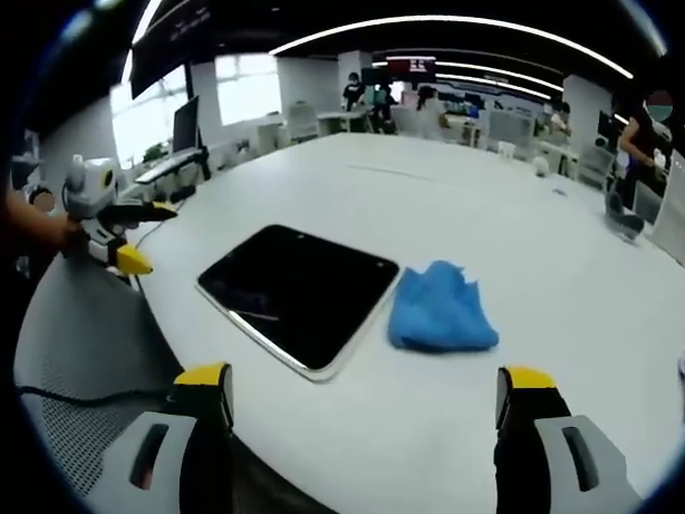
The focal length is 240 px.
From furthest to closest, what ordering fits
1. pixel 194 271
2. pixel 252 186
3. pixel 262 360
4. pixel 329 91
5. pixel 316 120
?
pixel 329 91
pixel 316 120
pixel 252 186
pixel 194 271
pixel 262 360

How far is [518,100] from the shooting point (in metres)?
3.248

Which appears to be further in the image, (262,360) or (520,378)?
(262,360)

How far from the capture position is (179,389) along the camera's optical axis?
0.067 meters

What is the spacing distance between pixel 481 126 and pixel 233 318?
336.9 centimetres

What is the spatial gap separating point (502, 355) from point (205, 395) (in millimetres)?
223

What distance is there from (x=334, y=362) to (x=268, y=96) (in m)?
6.374

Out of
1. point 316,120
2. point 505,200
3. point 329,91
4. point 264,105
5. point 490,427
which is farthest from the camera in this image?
point 329,91

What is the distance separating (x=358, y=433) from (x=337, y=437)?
1.6cm

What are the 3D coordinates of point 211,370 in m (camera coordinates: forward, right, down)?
(0.086, -0.061, 0.051)

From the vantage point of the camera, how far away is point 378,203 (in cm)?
41.8

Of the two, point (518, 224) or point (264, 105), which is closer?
point (518, 224)

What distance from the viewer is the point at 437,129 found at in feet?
6.524

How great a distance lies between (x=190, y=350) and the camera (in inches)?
7.65

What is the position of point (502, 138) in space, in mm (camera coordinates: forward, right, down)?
(1615, 1474, -1128)

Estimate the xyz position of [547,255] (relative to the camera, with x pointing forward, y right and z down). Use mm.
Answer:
(264, 318, -5)

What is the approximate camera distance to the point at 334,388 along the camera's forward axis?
0.540ft

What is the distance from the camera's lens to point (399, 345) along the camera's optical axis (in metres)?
0.187

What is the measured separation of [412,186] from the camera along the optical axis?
1.581 ft

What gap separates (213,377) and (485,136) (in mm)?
2454

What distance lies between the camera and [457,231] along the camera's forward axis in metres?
0.328

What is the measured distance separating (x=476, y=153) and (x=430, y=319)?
3.150 feet

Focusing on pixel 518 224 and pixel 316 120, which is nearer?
pixel 518 224
